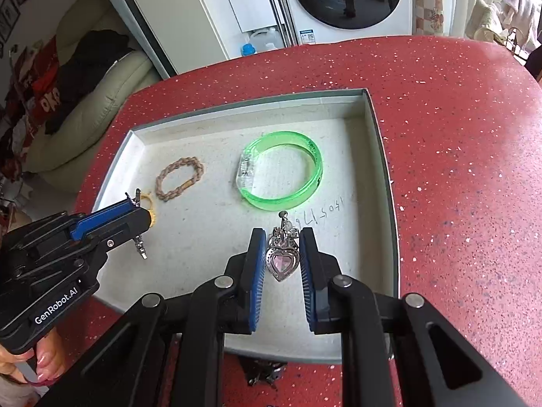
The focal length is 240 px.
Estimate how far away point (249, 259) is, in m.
0.092
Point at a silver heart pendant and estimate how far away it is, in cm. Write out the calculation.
Position in the image: (281, 260)
Opposite edges: (282, 247), (282, 280)
Apparent size = 280 - 247 = 33 px
True size ~ 1.8 cm
Distance = focal length * true size / apparent size = 240 * 1.8 / 33 = 13.1 cm
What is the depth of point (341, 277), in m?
0.079
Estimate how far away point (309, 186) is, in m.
0.179
